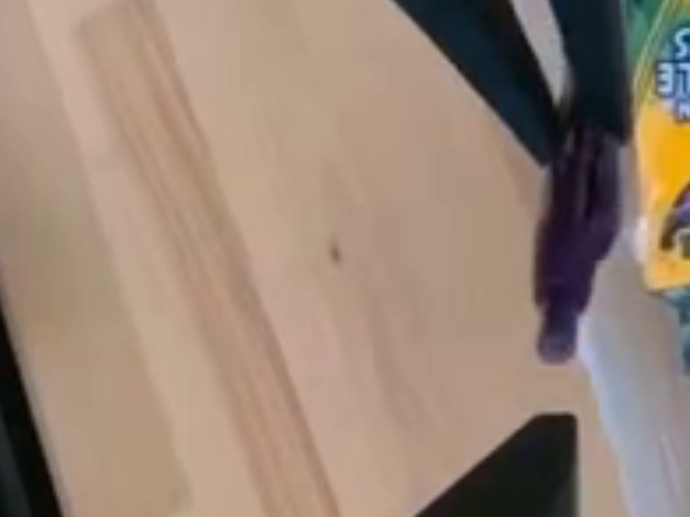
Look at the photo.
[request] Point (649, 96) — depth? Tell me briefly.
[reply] 308 mm, roughly.
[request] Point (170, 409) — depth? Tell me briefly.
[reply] 402 mm, roughly.
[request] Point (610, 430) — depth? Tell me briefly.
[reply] 327 mm, roughly.
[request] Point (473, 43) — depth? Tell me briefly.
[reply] 214 mm, roughly.
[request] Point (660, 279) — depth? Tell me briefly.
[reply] 296 mm, roughly.
